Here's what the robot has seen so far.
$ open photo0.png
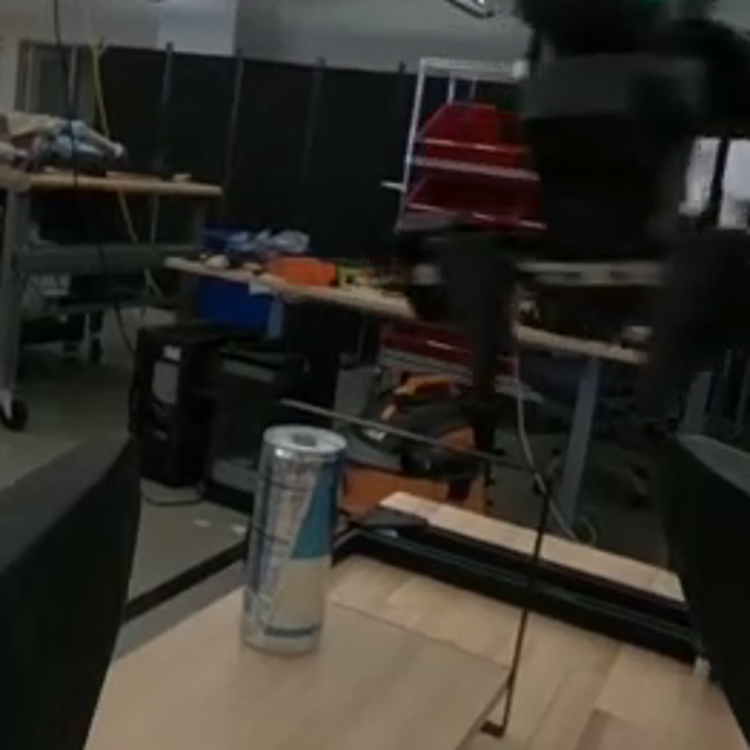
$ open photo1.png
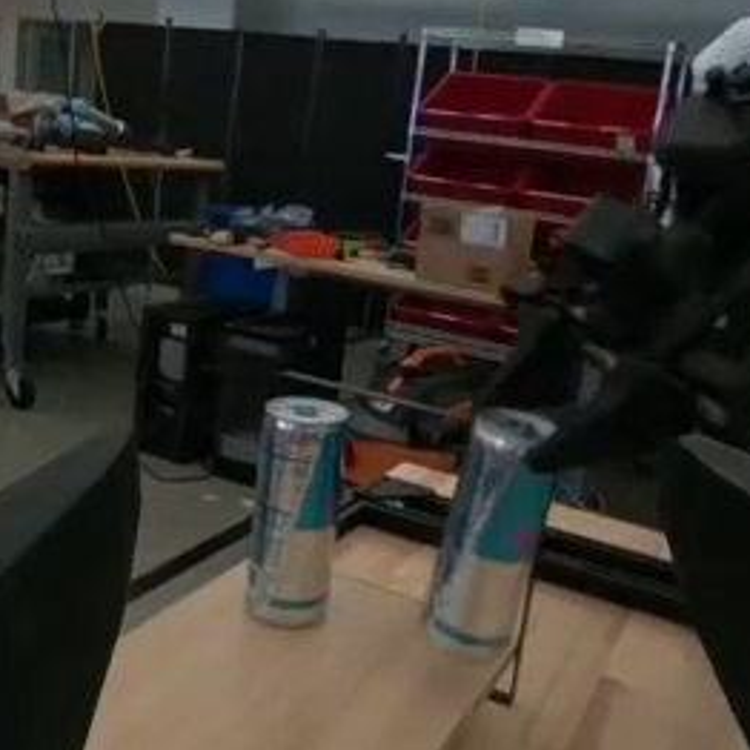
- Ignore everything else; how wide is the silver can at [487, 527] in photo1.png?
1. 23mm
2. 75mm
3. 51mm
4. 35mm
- 3. 51mm
